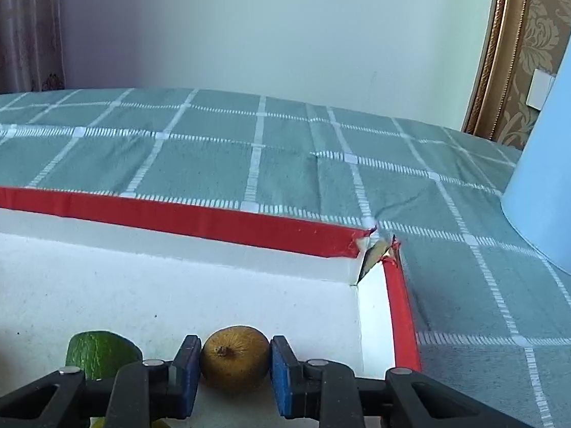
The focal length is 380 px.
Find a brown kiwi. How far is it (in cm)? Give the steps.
Pixel: (235, 366)
Endpoints: (235, 325), (235, 395)
Size in pixels = 395 - 325 = 70 px
Real size ≈ 2.6 cm
Distance = focal length × real size / size in pixels = 380 × 2.6 / 70 = 14.1 cm
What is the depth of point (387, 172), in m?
0.34
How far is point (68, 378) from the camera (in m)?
0.08
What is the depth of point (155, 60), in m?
1.00
